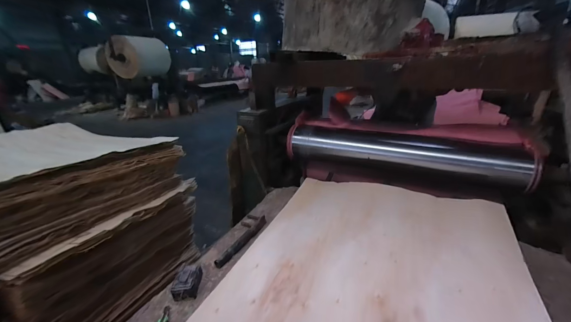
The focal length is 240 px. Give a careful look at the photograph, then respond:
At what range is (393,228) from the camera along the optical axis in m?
0.924

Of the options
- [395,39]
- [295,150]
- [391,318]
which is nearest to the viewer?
[391,318]

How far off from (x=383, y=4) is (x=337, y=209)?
3.140 feet

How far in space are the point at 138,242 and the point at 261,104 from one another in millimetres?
968

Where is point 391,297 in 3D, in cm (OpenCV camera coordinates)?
(30.3, 39.0, 69.7)

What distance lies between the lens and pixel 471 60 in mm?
901

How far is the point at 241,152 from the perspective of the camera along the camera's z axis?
1.389m

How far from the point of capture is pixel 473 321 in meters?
0.629

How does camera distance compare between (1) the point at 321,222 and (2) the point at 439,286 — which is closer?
(2) the point at 439,286

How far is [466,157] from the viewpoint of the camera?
3.784 ft

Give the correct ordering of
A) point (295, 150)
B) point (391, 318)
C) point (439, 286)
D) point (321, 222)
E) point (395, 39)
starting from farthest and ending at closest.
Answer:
1. point (295, 150)
2. point (395, 39)
3. point (321, 222)
4. point (439, 286)
5. point (391, 318)

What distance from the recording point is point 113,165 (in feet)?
3.592

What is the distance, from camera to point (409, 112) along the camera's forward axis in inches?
73.77

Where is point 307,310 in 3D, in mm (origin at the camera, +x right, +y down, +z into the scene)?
(60, 413, 676)

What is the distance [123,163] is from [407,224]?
49.50 inches

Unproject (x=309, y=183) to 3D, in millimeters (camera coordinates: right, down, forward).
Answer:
(124, 118, 1272)

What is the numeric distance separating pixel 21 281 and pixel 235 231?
71.2cm

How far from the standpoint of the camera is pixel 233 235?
3.597 ft

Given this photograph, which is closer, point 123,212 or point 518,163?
point 518,163

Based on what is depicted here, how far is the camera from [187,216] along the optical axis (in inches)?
58.14

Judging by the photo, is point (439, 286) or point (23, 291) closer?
point (439, 286)

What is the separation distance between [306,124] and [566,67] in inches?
40.38

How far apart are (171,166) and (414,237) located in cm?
125.0
